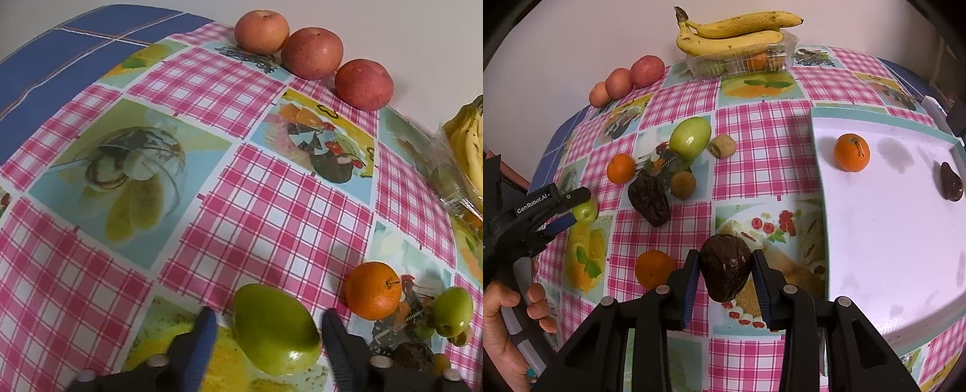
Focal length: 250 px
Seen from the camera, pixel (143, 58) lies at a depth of 9 inches.
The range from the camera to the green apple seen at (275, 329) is 4 inches.
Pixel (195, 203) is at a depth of 6 inches.
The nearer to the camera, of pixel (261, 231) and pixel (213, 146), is pixel (261, 231).
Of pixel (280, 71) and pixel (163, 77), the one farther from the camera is pixel (280, 71).
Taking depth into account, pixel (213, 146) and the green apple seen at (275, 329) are 5 inches apart.
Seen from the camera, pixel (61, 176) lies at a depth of 6 inches.
